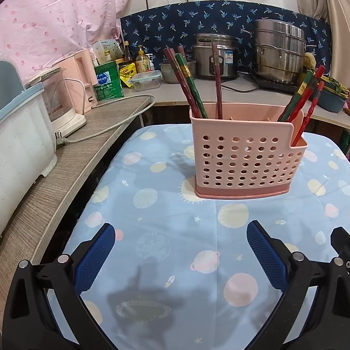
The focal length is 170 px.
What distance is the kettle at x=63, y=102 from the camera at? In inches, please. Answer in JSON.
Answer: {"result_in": 18.4}
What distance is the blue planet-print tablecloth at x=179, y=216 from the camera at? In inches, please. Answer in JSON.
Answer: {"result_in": 10.4}
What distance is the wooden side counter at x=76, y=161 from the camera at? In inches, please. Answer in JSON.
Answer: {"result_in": 12.2}
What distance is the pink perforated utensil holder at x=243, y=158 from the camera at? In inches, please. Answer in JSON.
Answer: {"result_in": 8.5}
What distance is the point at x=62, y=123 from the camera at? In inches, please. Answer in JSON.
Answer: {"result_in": 16.1}
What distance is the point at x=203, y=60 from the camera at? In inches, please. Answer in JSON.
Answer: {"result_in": 26.6}
